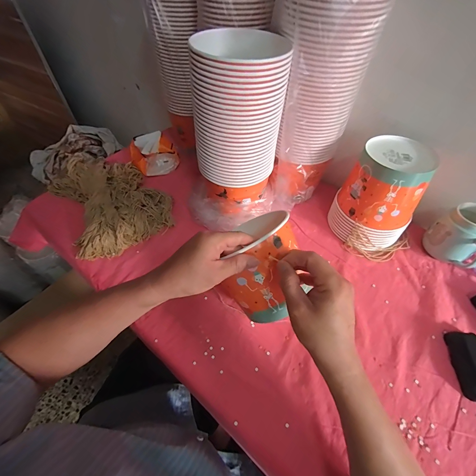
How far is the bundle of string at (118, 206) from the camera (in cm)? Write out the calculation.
Opposite edges: (76, 153), (120, 255)
Real size ≈ 28.3 cm
Size in pixels = √((120 − 76)² + (255 − 153)²) = 111 px
Focal length ≈ 260 px
Depth = focal length × real size / size in pixels = 260 × 28.3 / 111 = 66.3 cm
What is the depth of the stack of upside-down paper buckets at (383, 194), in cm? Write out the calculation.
Opposite edges: (409, 138), (354, 248)
Real size ≈ 26.2 cm
Size in pixels = √((409 − 354)² + (248 − 138)²) = 123 px
Depth = focal length × real size / size in pixels = 260 × 26.2 / 123 = 55.4 cm
